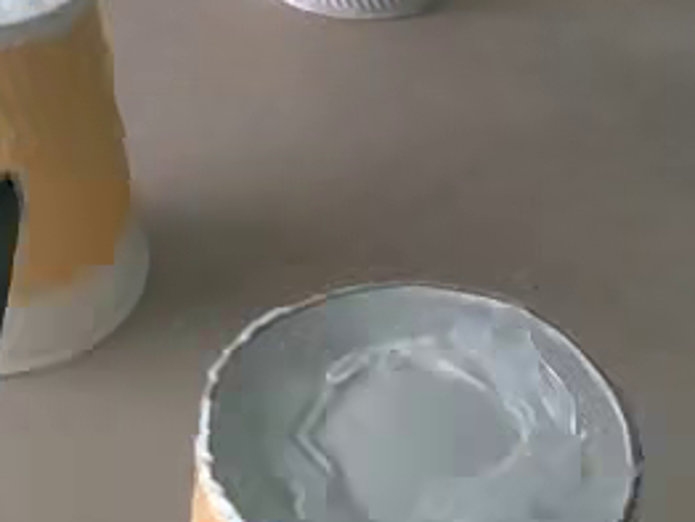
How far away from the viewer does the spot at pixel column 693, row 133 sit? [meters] The depth is 0.335m.
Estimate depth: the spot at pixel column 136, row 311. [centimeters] About 25.5cm.
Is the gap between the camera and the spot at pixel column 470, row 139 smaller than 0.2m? no
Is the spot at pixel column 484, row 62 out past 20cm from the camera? yes
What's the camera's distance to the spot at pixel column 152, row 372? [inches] Roughly 9.5in.
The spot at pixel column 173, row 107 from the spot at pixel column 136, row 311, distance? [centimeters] Somewhere around 9.8cm.
